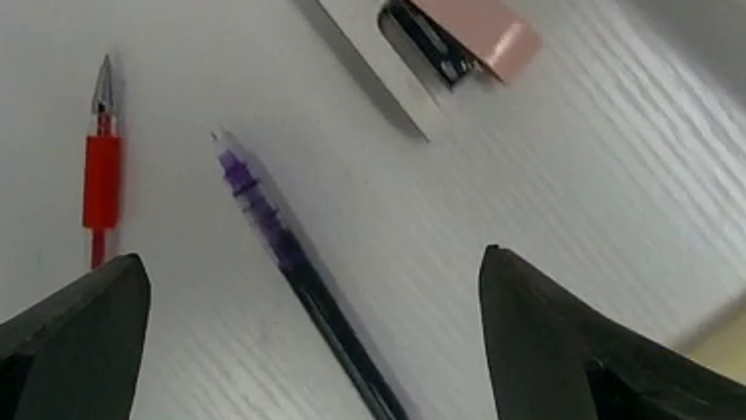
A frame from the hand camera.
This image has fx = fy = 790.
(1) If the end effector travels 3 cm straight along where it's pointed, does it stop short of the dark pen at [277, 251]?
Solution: Yes
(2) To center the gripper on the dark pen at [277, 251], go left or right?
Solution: Left
